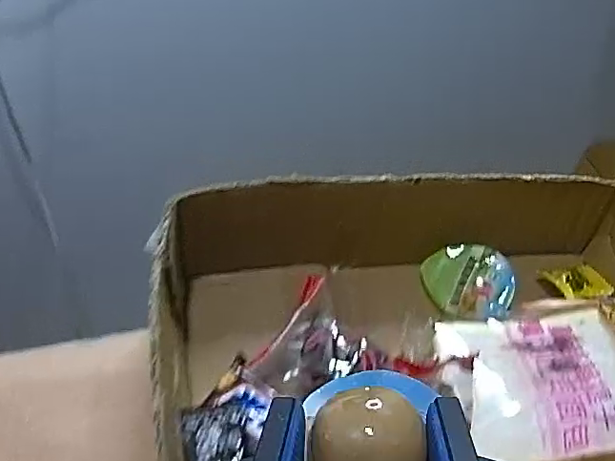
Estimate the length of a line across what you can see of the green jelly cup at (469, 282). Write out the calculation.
Real size ≈ 5.0 cm
Edges: (420, 282), (516, 282)
Apparent size = 516 − 420 = 96 px
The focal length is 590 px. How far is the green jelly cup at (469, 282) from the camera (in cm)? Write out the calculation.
Depth = focal length × real size / apparent size = 590 × 5.0 / 96 = 30.7 cm
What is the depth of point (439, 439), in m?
0.108
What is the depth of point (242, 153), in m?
0.706
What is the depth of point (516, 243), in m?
0.334
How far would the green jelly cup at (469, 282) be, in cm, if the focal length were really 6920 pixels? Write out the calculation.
Depth = focal length × real size / apparent size = 6920 × 5.0 / 96 = 360.4 cm
